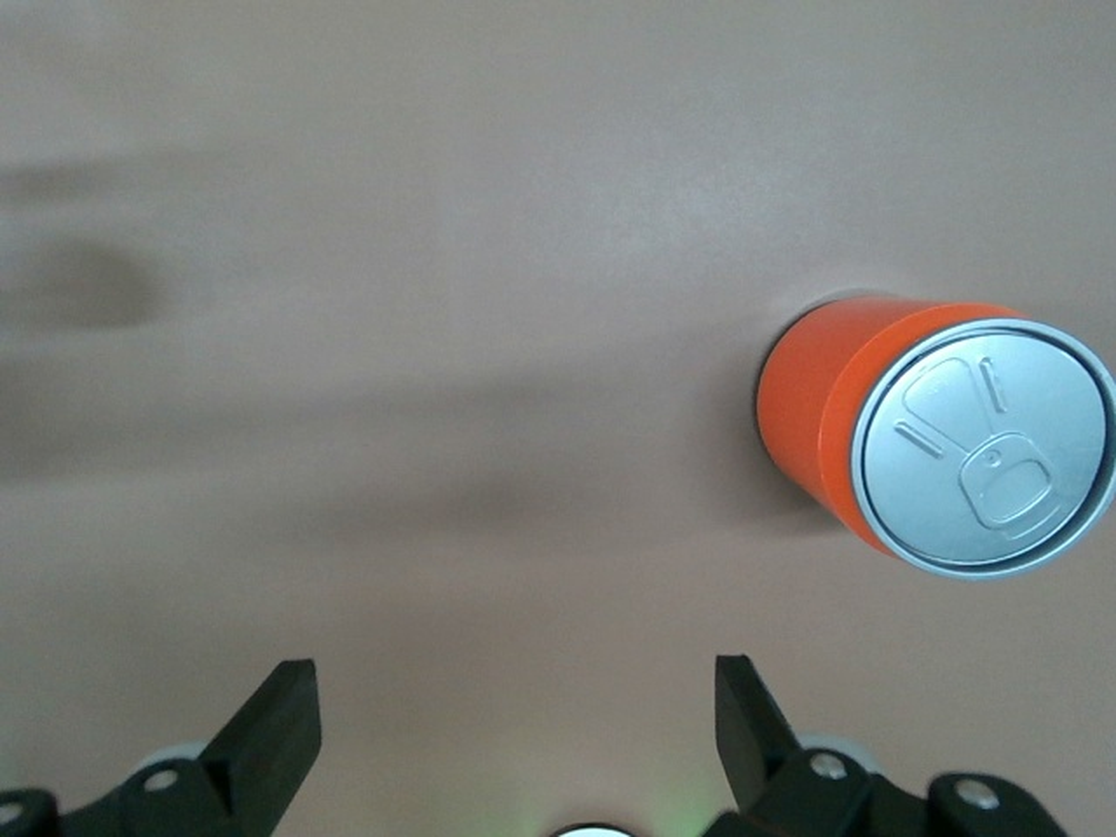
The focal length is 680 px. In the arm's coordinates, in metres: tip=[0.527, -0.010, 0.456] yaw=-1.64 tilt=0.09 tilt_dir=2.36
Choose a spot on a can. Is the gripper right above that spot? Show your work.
Can: pixel (923, 438)
Where the gripper would land: (576, 393)
Gap right in the image ~ 0.217 m
Gap up in the image ~ 0.000 m
Image right, in the arm's axes = (cos(yaw), sin(yaw)) = (cos(-1.64), sin(-1.64)) = (-0.069, -0.998)
Image up, in the arm's axes = (-sin(yaw), cos(yaw)) = (0.998, -0.069)
Move = gap right * image right + gap up * image up = 0.217 * (-0.069, -0.998) + 0.000 * (0.998, -0.069) = (-0.015, -0.217) m
Target = tip + move = (0.527, -0.010) + (-0.015, -0.217) = (0.512, -0.227) m
Length of the move = sqrt((-0.015)**2 + (-0.217)**2) = 0.218 m
Lined up (within 0.02 m)? 0.218 >= 0.02, so no
